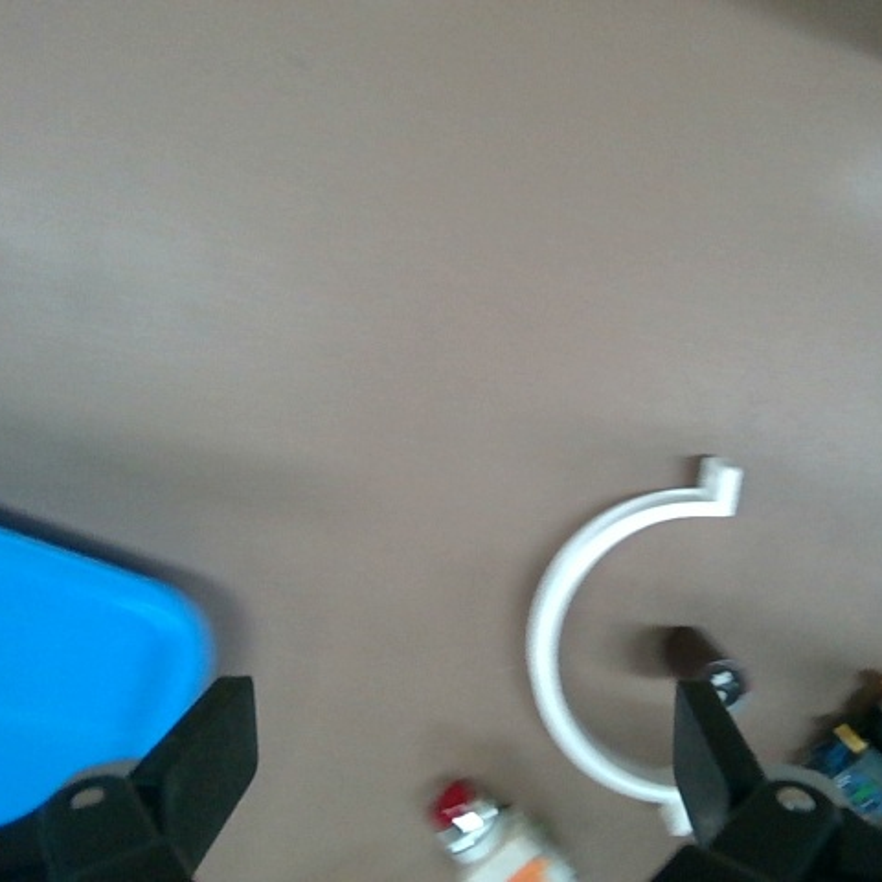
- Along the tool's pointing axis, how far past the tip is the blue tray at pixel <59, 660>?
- Around 0.184 m to go.
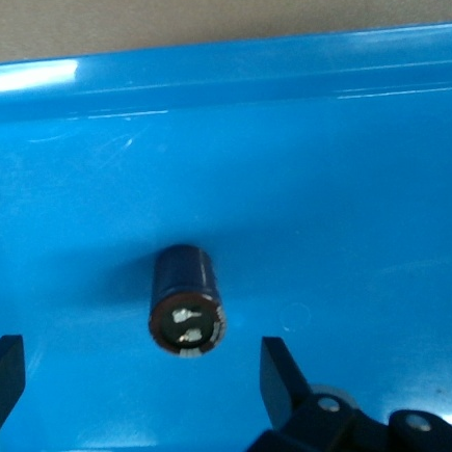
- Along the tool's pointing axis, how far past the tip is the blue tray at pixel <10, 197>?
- Around 0.029 m to go.
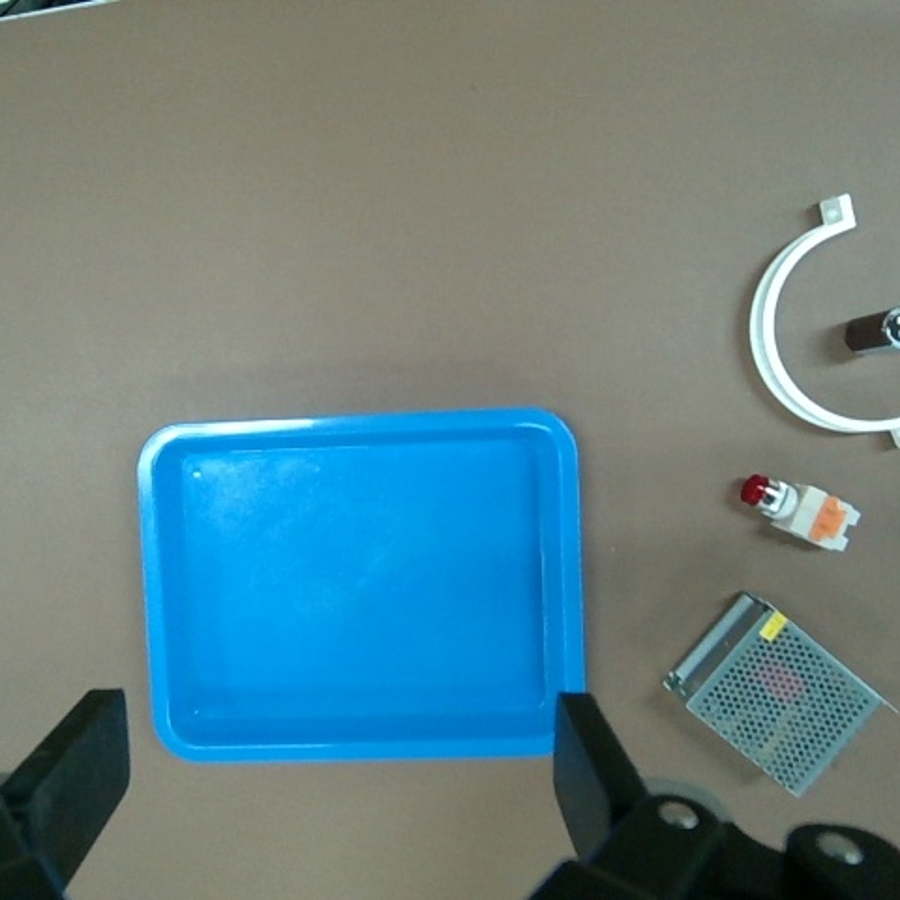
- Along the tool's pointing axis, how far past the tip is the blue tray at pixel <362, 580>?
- Around 0.411 m to go.
